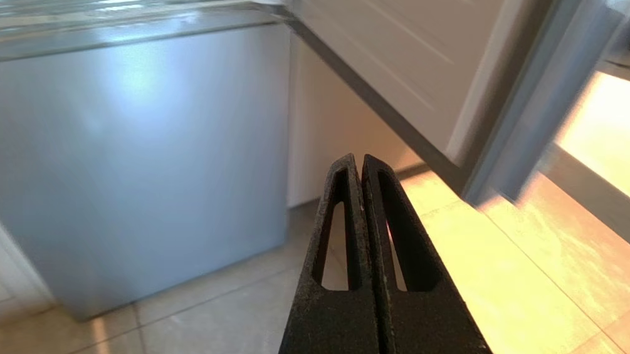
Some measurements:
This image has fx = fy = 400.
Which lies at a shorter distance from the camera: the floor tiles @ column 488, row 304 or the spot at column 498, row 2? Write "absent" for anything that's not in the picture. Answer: spot at column 498, row 2
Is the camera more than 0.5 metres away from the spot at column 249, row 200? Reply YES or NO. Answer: YES.
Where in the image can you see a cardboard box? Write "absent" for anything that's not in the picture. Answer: absent
